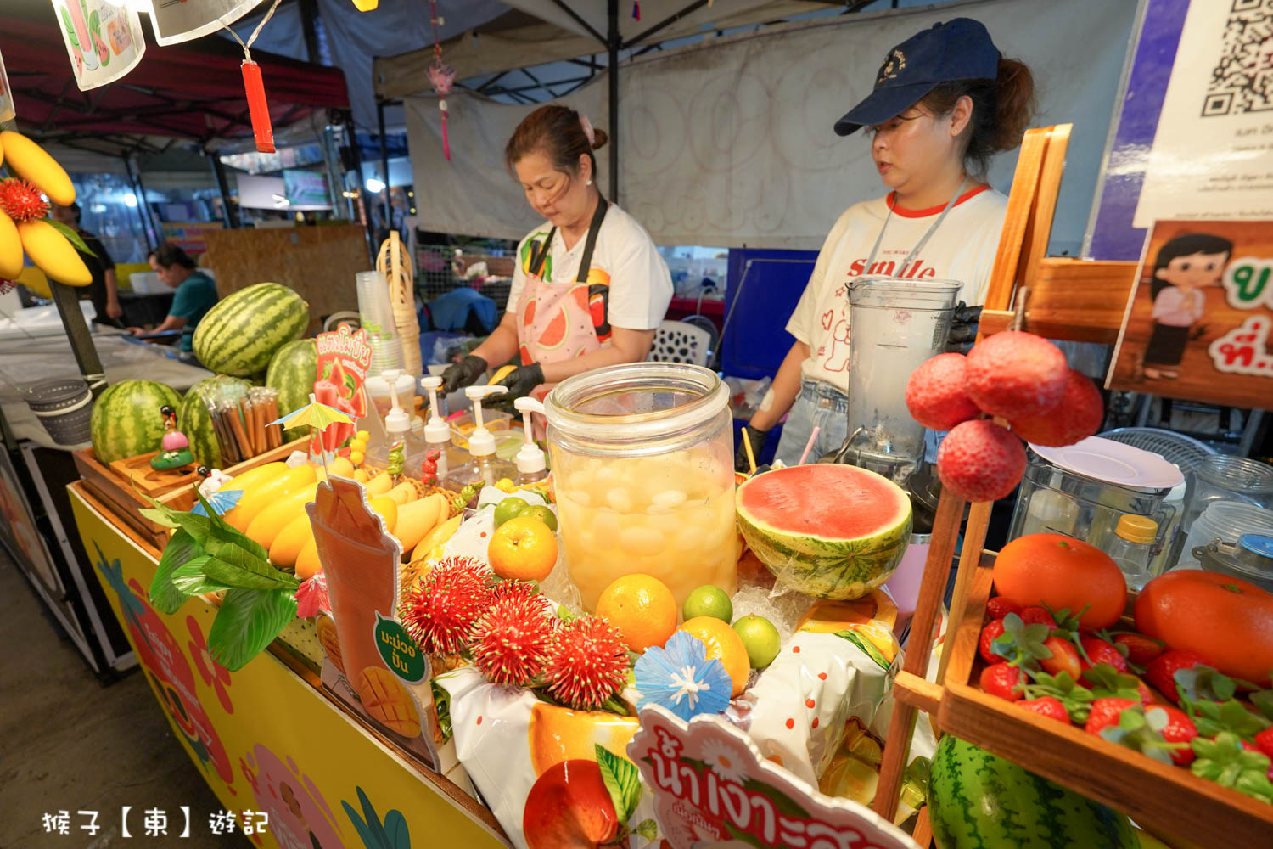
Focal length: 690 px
range the halved watermelon seen at (825, 527) to the woman wearing blue cap seen at (911, 221)	81.7 cm
the blender jug distance from lens	100.1 cm
the halved watermelon seen at (825, 527) camera range	70.8 cm
true width of the blender jug	13.0 cm
